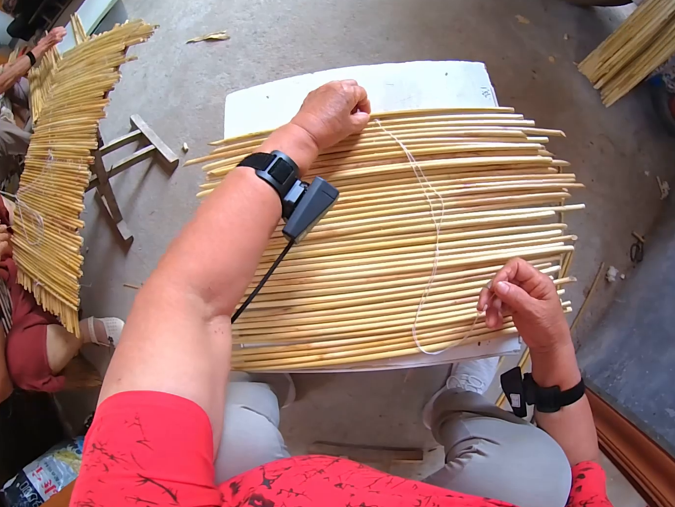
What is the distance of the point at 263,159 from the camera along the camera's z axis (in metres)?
0.274

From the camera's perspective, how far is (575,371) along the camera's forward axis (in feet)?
0.825

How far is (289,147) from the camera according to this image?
0.286m

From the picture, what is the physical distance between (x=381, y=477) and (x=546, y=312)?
0.230m

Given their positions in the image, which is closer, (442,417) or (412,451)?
(442,417)

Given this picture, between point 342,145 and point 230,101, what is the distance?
7.94 inches

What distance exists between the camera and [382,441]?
636 mm

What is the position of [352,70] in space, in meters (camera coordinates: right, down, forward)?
(0.018, -0.265, 0.381)

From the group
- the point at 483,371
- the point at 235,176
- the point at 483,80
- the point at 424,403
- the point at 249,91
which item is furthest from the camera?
the point at 424,403

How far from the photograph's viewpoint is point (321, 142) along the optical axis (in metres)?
0.311

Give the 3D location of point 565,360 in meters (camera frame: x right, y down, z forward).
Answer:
(0.257, 0.120, 0.254)

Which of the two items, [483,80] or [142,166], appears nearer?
[483,80]

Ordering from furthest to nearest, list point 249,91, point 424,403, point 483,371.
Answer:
point 424,403 → point 483,371 → point 249,91

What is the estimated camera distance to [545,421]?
25.8 cm

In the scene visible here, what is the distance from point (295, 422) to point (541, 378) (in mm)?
590

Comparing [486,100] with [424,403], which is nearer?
[486,100]

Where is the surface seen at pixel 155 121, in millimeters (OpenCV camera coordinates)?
(-538, -387, 704)

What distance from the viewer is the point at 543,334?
0.262 meters

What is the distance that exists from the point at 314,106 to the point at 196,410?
30.7 centimetres

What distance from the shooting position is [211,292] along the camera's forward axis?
22.1 centimetres

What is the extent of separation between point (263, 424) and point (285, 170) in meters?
0.260

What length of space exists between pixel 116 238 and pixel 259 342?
2.010 ft

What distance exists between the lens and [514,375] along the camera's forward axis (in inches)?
12.72
